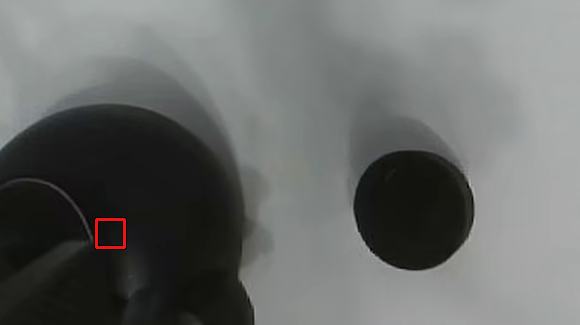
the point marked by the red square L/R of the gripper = left
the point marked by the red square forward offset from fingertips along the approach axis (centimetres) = 15.9
